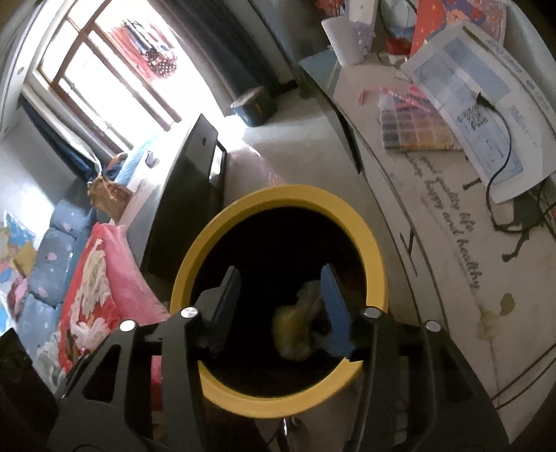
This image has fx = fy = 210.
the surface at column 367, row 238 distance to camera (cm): 18.0
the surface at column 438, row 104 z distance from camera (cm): 25.8
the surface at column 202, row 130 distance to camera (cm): 127.6
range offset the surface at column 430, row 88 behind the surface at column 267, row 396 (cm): 9.8
